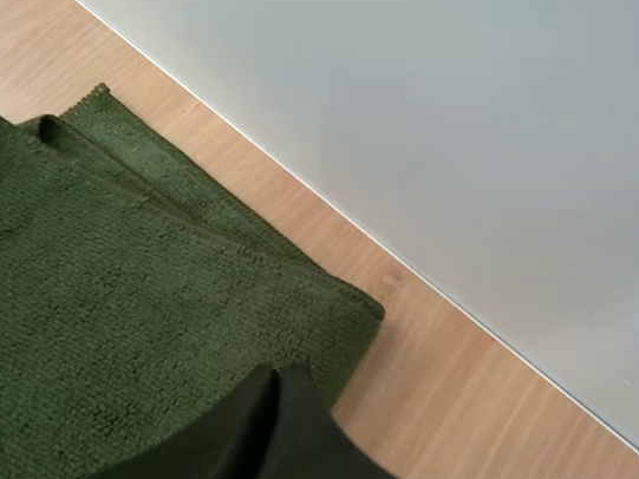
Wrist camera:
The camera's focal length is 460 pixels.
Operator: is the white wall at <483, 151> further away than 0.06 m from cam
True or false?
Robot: true
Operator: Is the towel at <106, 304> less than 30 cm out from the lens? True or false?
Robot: true
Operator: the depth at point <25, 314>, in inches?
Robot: About 6.5 in.
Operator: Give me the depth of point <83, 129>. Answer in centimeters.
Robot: It's roughly 21.9 cm from the lens.
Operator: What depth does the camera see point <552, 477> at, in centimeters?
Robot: Somewhere near 16.2 cm.
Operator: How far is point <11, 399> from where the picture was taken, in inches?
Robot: I'd estimate 6.1 in.
